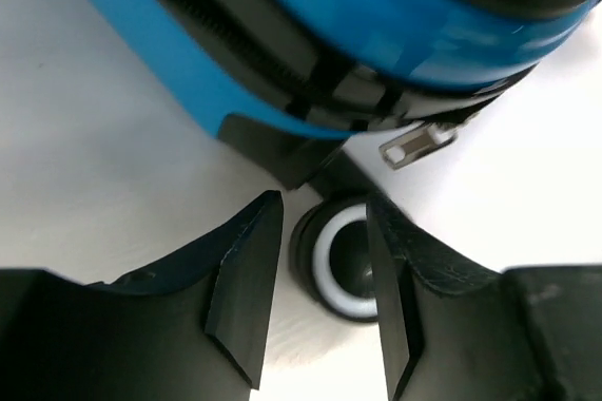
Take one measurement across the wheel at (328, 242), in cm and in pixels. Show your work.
True size ≈ 5.2 cm
Edges: (324, 202), (336, 313)
Apparent size = √((336 - 324)² + (313 - 202)²) = 112 px
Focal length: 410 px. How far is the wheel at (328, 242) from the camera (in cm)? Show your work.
Distance = focal length × true size / apparent size = 410 × 5.2 / 112 = 19.0 cm
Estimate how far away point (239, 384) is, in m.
0.089
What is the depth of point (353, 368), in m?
0.205
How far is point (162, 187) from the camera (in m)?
0.192
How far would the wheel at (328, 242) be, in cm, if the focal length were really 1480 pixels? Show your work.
Distance = focal length × true size / apparent size = 1480 × 5.2 / 112 = 68.7 cm
